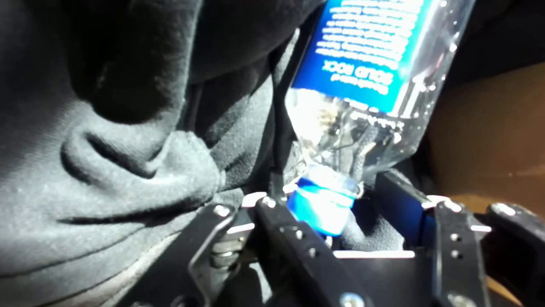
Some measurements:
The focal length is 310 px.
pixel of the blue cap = <321, 208>
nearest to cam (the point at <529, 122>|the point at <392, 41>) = the point at <392, 41>
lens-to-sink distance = not in the image
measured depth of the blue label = 5 in
